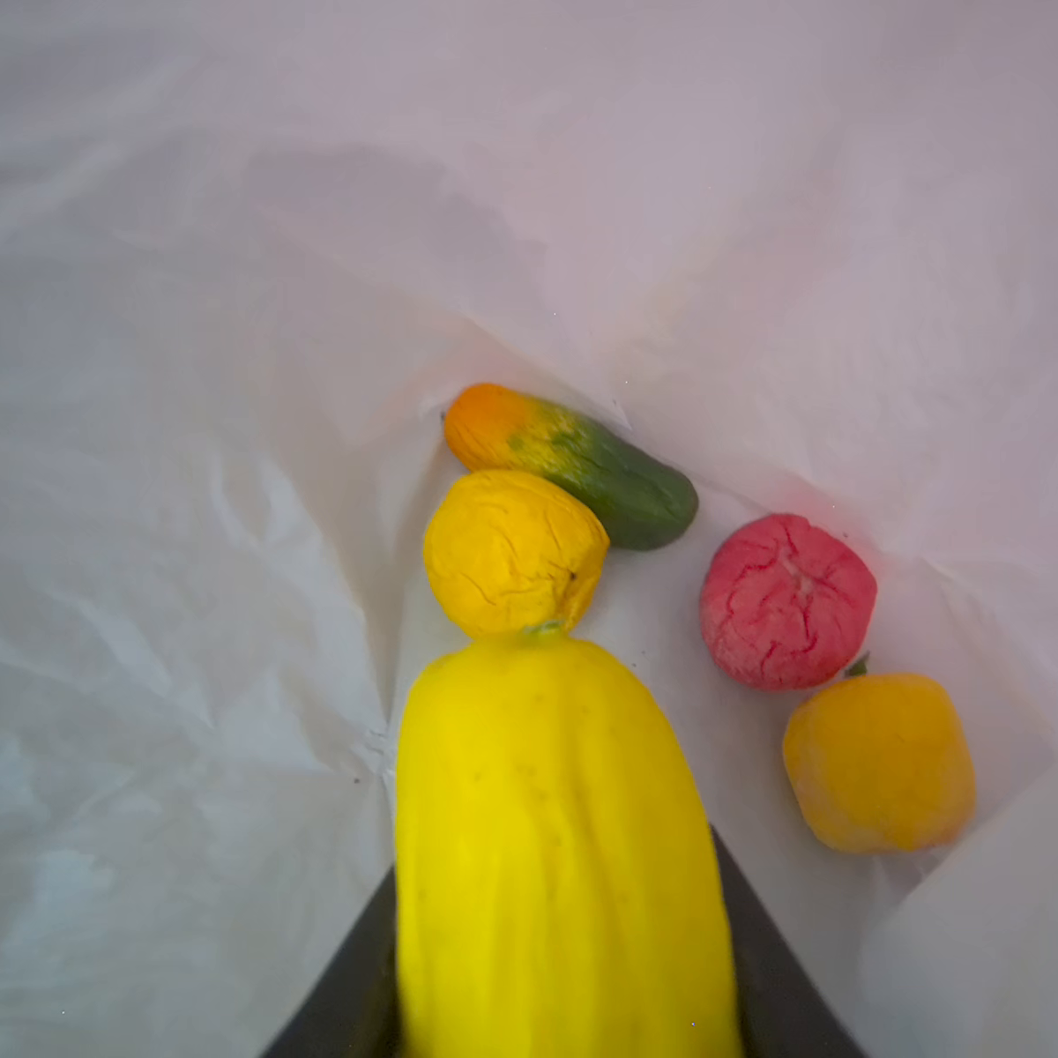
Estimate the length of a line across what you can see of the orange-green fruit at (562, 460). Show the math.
Real size ~ 12.5 cm
Opposite edges: (454, 403), (688, 527)
Size in the image = sqrt((688 - 454)**2 + (527 - 403)**2) = 265 px
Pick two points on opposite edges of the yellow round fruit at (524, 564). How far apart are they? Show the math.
Real size ~ 7.4 cm
Opposite edges: (425, 528), (595, 590)
Size in the image = sqrt((595 - 425)**2 + (590 - 528)**2) = 181 px
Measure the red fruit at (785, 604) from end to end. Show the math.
Real size ~ 6.9 cm
Opposite edges: (751, 687), (819, 527)
Size in the image = sqrt((819 - 751)**2 + (687 - 527)**2) = 174 px
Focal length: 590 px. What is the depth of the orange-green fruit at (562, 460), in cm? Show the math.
Depth = focal length * real size / size in the image = 590 * 12.5 / 265 = 27.8 cm
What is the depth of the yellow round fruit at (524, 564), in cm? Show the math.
Depth = focal length * real size / size in the image = 590 * 7.4 / 181 = 24.1 cm
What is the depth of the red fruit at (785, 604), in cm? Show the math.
Depth = focal length * real size / size in the image = 590 * 6.9 / 174 = 23.4 cm
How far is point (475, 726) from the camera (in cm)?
8.0
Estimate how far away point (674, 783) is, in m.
0.081
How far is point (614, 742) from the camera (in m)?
0.080
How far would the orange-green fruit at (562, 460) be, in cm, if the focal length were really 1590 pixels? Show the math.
Depth = focal length * real size / size in the image = 1590 * 12.5 / 265 = 75.0 cm
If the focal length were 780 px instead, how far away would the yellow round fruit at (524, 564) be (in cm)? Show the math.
Depth = focal length * real size / size in the image = 780 * 7.4 / 181 = 31.9 cm
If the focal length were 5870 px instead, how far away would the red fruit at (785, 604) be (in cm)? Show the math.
Depth = focal length * real size / size in the image = 5870 * 6.9 / 174 = 232.8 cm
